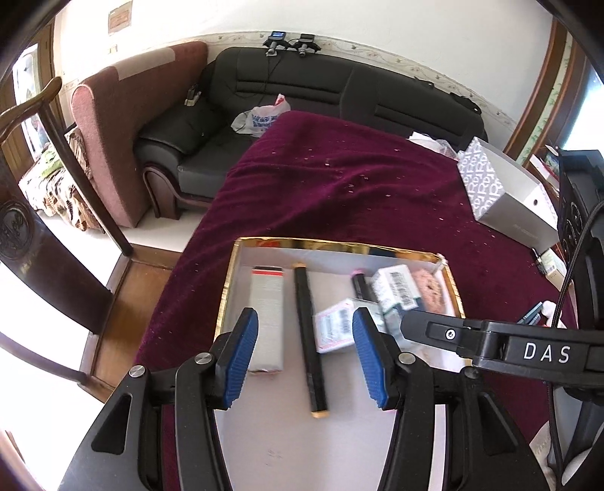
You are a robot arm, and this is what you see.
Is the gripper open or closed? Open
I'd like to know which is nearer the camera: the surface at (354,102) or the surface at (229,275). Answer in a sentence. The nearer one is the surface at (229,275).
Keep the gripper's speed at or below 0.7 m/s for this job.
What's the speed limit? The gripper's speed limit is 0.7 m/s.
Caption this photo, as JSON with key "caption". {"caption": "A gripper with blue fingertips over a tray of small items on a cloth-covered table"}
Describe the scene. A black gripper with blue fingertips reaches over a gold-rimmed white tray holding a dark stick and several small packages. The tray sits on a table covered in maroon cloth, with a patterned box nearby. Behind it are a black sofa and a wooden chair in a bright room.
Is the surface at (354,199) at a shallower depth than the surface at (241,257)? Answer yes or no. No
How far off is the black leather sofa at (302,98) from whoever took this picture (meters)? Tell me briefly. Approximately 1.051 m.
